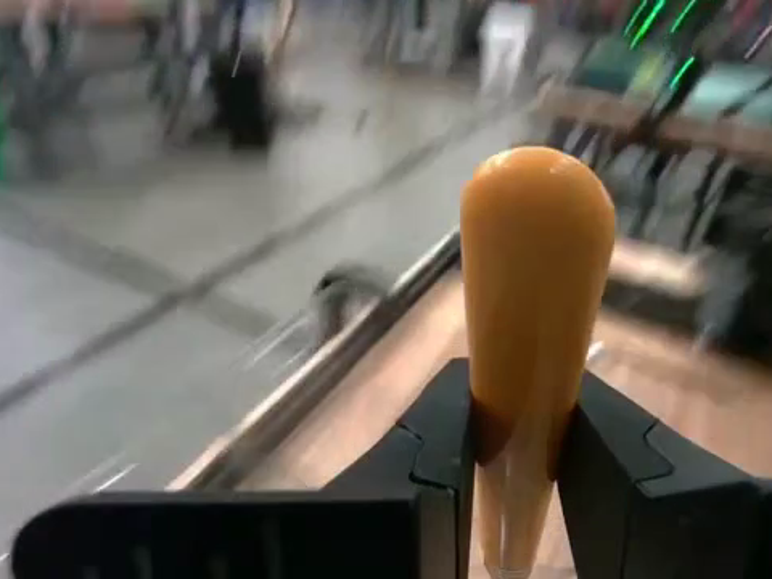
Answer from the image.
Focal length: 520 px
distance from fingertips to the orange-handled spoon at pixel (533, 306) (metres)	0.04
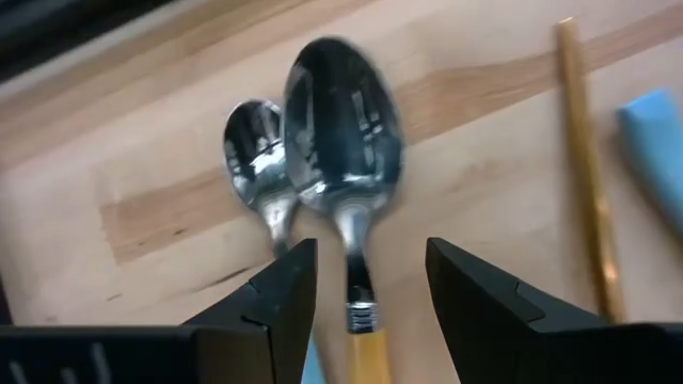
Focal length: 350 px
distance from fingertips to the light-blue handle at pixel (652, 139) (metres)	0.09
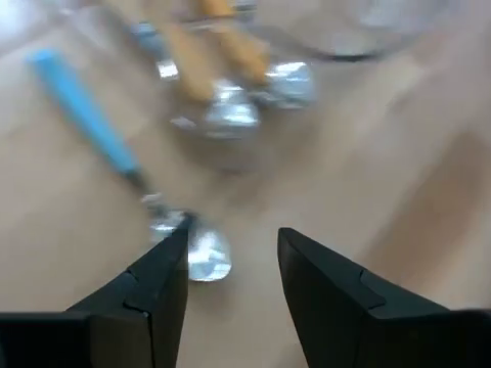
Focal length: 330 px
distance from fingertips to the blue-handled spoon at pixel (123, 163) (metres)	0.09
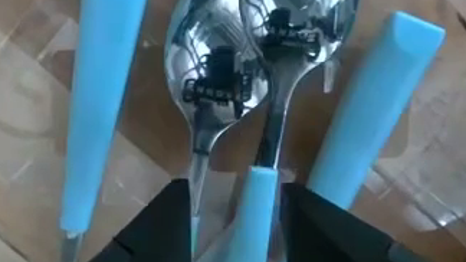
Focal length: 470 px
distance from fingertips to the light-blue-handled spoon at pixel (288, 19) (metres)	0.04
